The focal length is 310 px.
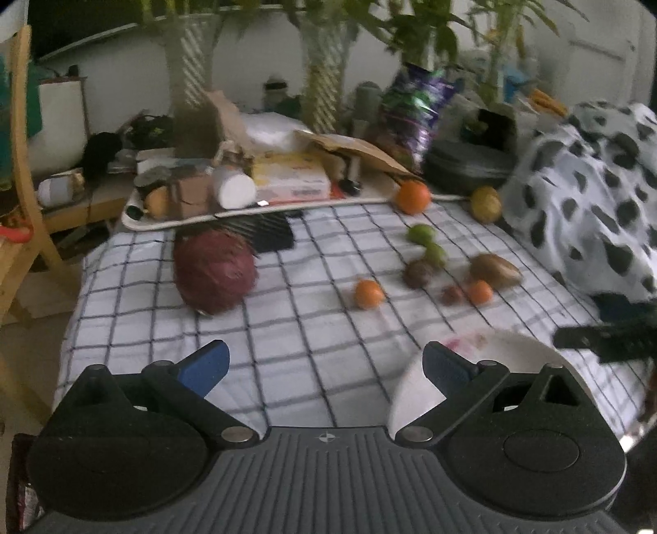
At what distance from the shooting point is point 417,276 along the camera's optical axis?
312mm

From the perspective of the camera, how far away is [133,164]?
569mm

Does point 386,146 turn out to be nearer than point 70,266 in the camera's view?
Yes

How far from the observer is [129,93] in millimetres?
699

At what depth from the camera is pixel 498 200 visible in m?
0.427

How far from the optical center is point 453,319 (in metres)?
0.288

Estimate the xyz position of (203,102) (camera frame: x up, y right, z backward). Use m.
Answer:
(0.288, -0.208, -0.428)

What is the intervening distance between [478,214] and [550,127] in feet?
1.077

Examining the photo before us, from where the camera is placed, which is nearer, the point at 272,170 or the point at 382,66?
the point at 272,170

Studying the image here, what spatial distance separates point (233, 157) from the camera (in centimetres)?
39.6

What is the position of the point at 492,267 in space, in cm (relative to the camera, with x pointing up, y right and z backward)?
(0.7, 18.3, -30.2)

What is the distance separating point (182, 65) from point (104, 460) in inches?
21.02

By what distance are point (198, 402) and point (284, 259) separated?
27.4 centimetres

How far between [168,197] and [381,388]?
33.8 centimetres

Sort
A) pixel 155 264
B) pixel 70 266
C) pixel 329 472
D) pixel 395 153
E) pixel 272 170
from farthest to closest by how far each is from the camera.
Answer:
pixel 70 266 > pixel 395 153 > pixel 272 170 > pixel 155 264 > pixel 329 472

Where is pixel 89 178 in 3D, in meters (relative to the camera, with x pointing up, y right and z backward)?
(0.251, -0.630, -0.604)

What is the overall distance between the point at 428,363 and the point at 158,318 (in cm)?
24.7

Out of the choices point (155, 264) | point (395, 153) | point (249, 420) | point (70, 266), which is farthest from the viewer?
point (70, 266)

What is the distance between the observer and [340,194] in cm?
45.6

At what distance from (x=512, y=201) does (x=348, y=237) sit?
0.302 meters

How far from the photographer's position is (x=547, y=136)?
16.18 inches

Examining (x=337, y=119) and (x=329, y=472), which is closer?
(x=329, y=472)

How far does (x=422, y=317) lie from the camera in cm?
28.8
